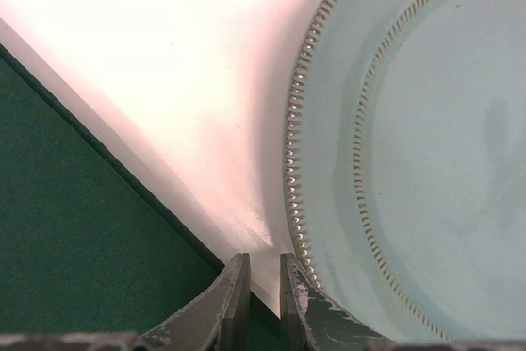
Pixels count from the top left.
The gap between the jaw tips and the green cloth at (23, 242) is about 0.08 m.
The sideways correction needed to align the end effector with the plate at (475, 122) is 0.08 m to the right.
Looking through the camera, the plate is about 0.16 m away.
